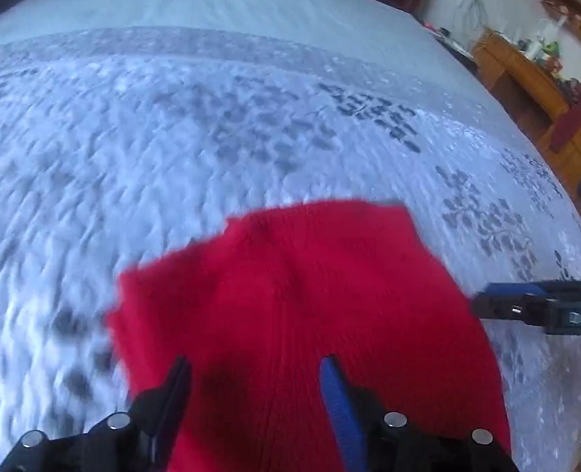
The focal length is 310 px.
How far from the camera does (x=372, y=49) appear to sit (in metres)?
0.656

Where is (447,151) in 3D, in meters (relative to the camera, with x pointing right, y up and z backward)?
(0.266, 0.149, -0.461)

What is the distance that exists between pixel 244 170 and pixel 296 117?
0.139 metres

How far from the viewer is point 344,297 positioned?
187mm

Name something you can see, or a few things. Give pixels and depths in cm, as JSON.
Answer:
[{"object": "red garment", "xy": [307, 342], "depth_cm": 15.9}, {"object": "quilt", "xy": [55, 191], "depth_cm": 19.3}]

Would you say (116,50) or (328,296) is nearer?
(328,296)

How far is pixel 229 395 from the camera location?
0.428 feet

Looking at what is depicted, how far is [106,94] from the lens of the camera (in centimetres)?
27.9

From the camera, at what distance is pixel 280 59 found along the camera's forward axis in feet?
1.524

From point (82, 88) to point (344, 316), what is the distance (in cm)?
36.9

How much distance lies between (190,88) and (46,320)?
304 millimetres

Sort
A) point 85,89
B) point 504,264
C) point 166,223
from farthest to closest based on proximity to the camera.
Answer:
point 504,264
point 85,89
point 166,223

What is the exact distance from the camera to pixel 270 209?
22.8cm

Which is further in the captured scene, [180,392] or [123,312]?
[123,312]

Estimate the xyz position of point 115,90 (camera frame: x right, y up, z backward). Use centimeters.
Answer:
(-19.4, 17.9, -28.9)

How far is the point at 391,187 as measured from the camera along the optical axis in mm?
348

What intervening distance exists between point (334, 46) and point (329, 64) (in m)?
0.120

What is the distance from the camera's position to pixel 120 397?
0.130m
